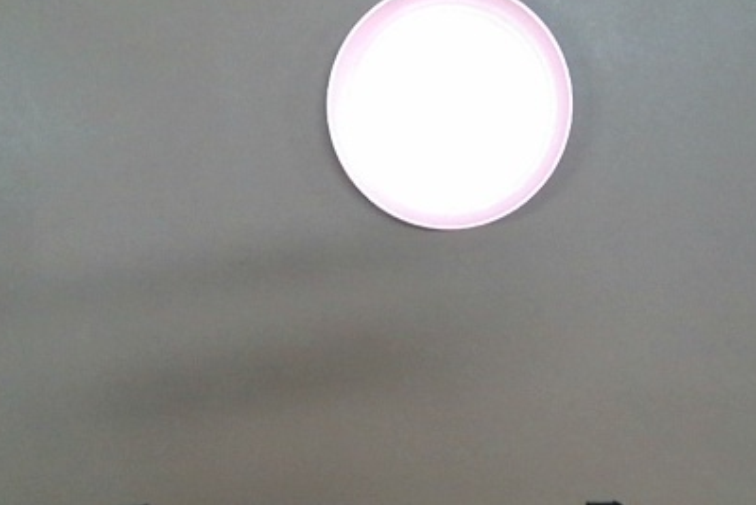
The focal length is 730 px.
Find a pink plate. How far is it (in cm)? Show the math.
Position in the image: (450, 106)
Edge pixels: (326, 104), (571, 104)
Size in the image = 571 - 326 = 245 px
Physical size: about 19.8 cm
Distance from the camera = focal length * physical size / size in the image = 730 * 19.8 / 245 = 59.0 cm
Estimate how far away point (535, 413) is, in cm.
66.0
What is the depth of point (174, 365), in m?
0.659
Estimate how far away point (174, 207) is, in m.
0.633
